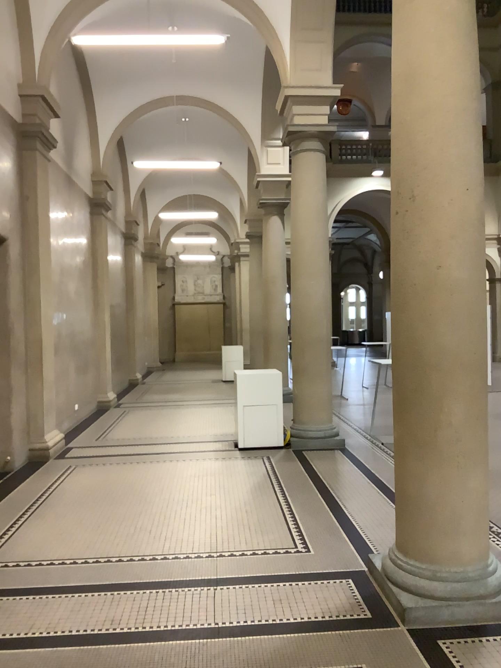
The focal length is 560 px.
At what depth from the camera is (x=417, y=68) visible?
3.16 m

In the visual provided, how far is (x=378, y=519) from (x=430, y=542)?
1316mm

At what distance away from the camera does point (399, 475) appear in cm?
329

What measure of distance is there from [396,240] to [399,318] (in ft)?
1.51

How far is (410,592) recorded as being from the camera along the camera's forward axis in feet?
10.3

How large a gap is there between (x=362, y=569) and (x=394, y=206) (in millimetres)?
2332

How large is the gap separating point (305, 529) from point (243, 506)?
0.76 metres

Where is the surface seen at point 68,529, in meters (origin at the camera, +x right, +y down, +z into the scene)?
(-1.47, 1.65, 4.54)

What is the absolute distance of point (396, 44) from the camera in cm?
328

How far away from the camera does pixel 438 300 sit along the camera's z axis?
316 centimetres

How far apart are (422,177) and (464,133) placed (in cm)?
33

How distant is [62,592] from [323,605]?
5.31 feet

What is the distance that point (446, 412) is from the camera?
3.15 m

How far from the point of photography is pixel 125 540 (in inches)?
169

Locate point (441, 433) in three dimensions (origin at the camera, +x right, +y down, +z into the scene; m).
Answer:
(1.08, 0.60, 3.16)

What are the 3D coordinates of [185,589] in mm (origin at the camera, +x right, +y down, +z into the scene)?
(-399, 1637, 3482)

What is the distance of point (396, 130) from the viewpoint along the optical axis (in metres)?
3.29

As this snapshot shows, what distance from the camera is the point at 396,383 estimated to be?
331cm
